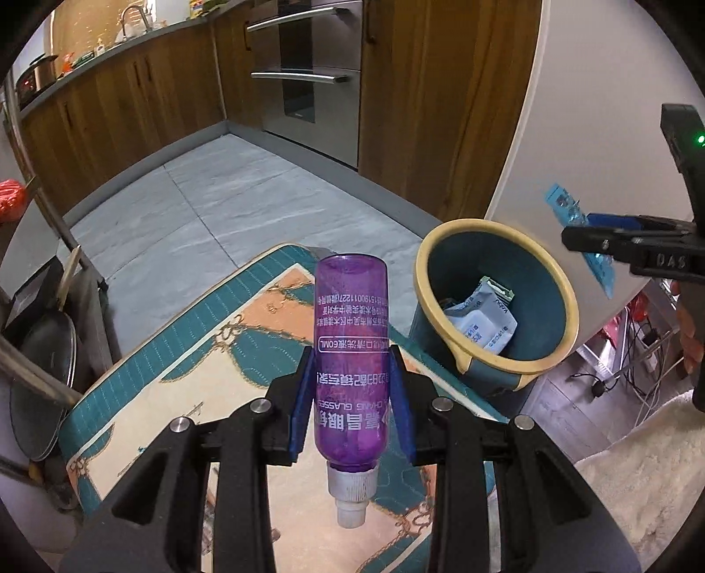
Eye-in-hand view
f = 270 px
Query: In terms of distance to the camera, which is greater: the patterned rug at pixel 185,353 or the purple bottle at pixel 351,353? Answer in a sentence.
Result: Between the patterned rug at pixel 185,353 and the purple bottle at pixel 351,353, the greater distance from the camera belongs to the patterned rug.
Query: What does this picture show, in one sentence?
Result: A black gripper holds a purple bottle upside down above a patterned surface, with a bin and a kitchen in view beyond it.
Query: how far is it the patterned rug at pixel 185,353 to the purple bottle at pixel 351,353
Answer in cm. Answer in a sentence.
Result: In the real scene, the patterned rug at pixel 185,353 and the purple bottle at pixel 351,353 are separated by 27.9 cm, point to point.
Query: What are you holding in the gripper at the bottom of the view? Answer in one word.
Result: Bottle
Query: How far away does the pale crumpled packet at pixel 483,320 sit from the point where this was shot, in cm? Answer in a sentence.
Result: From the look of it, the pale crumpled packet at pixel 483,320 is 44.5 cm from the camera.
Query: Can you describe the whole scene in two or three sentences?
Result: In the foreground, a black two-fingered gripper holds a purple bottle with its white cap pointing down, above a teal and cream patterned surface. To the right is a dark bin with a yellowish rim and some packaging inside, and another black gripper holds a light blue packet near it. Wooden kitchen cabinets, a built-in appliance and a grey tiled floor fill the background.
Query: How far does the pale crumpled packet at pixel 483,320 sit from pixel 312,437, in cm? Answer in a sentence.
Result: The real-world distance between pixel 312,437 and the pale crumpled packet at pixel 483,320 is approximately 35.7 cm.
